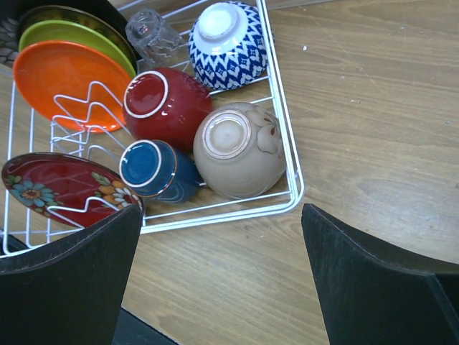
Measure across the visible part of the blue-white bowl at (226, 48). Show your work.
Real size ~ 9.1 cm
Edge pixels: (189, 53), (263, 38)
Size in the image = sqrt((263 - 189)**2 + (53 - 38)**2) = 76 px
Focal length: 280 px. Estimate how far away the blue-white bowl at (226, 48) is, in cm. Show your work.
Distance from the camera = focal length * real size / size in the image = 280 * 9.1 / 76 = 33.5 cm
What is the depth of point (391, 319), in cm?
6.6
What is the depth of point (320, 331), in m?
0.297
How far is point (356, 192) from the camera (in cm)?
31.2
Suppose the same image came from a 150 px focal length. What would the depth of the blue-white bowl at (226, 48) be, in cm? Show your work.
Distance from the camera = focal length * real size / size in the image = 150 * 9.1 / 76 = 18.0 cm
